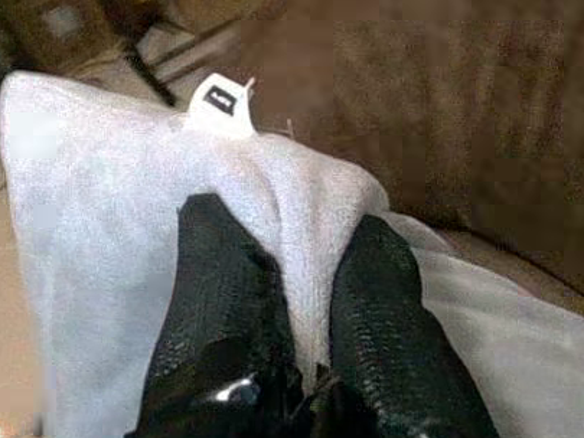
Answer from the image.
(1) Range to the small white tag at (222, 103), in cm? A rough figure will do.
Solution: 12 centimeters
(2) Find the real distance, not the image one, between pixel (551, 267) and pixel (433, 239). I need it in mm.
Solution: 573 millimeters
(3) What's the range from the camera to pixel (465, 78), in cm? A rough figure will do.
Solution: 60 centimeters
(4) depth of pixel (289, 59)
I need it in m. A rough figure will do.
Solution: 0.64 meters
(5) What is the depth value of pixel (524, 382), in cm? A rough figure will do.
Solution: 10 centimeters
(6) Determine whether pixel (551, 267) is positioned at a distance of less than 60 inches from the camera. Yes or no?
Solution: yes
